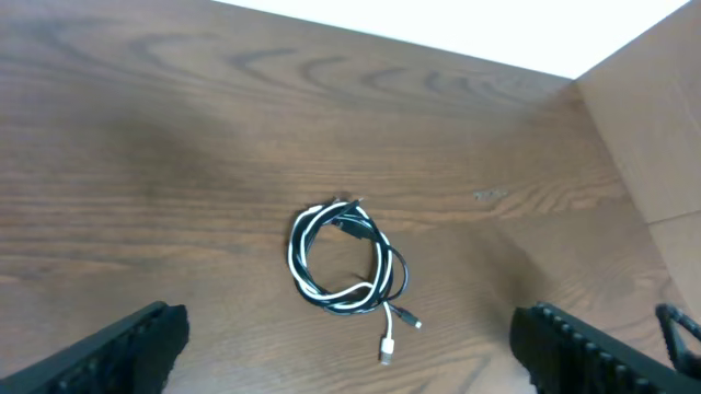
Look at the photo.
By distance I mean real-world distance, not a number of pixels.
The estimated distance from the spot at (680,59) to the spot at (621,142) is 200 millimeters.
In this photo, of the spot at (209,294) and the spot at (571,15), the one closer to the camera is the spot at (209,294).
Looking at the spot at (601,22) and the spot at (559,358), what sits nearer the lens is the spot at (559,358).
